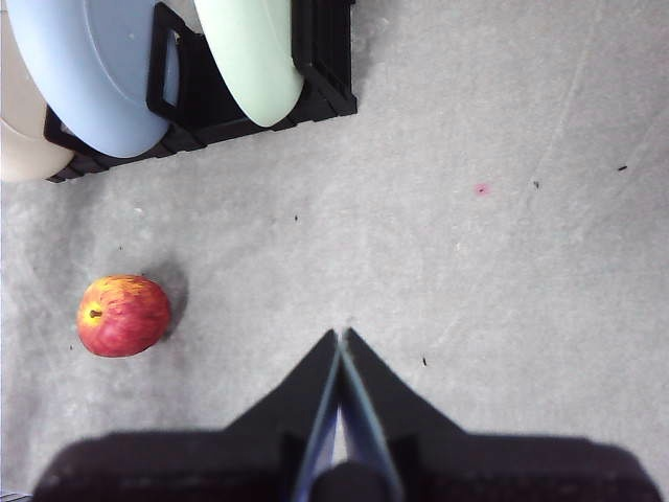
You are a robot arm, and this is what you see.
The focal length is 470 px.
From the fingertips, the distance to the apple at column 124, row 315 comes to 331 millimetres.
With the gripper as reference, the rack at column 323, row 64 sits to the left.
Relative to the jaws, the side-to-side position of the blue plate at column 89, row 74 is 185 millimetres left.
Moving straight along its axis, the tool tip reaches the level of the rack at column 323, row 64 after 264 millimetres.
The TCP, moving up or down in the tool frame to center on the rack at column 323, row 64, needs to go 74 millimetres up.
